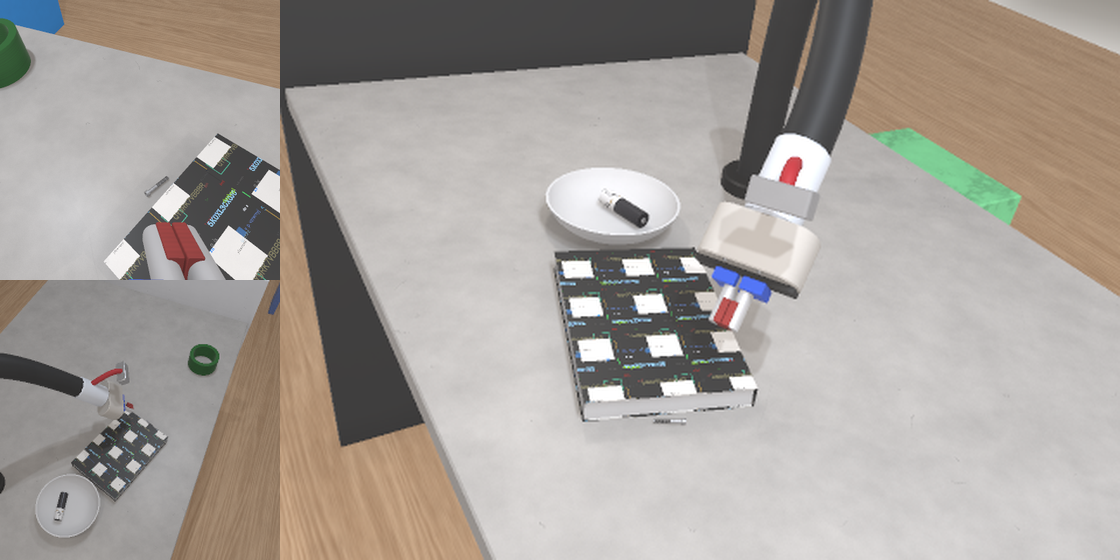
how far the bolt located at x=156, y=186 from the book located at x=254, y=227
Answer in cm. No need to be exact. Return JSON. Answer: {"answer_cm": 8}
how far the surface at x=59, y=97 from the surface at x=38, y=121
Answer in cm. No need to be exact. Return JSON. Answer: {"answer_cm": 5}
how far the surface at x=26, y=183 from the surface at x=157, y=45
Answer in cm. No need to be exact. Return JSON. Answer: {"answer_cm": 159}
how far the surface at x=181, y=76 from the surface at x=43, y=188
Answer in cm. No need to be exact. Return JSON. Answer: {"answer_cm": 23}
